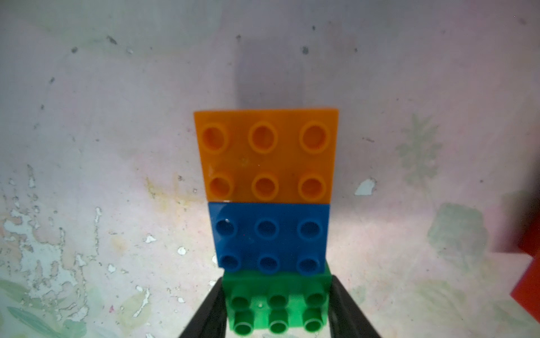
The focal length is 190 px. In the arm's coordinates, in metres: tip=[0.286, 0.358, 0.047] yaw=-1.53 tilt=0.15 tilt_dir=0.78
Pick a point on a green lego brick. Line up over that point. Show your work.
Green lego brick: at (282, 300)
Spot straight below the gripper: (273, 283)
Error right in the picture ≈ 0.004 m
Error up in the picture ≈ 0.007 m (measured in the arm's xy plane; from this camera angle, the point appears below the landing spot)
Picture right, in the arm's axes = (cos(yaw), sin(yaw)) = (cos(-1.53), sin(-1.53)) = (0.041, -0.999)
Picture up, in the arm's axes = (-sin(yaw), cos(yaw)) = (0.999, 0.041)
Move = error right * picture right + error up * picture up = 0.004 * (0.041, -0.999) + 0.007 * (0.999, 0.041) = (0.007, -0.004) m
Target = tip + move = (0.286, 0.358) + (0.007, -0.004) = (0.293, 0.354) m
Length of the move = sqrt(0.007^2 + (-0.004)^2) = 0.008 m
Lined up already (within 0.02 m)? 0.008 < 0.02, so yes
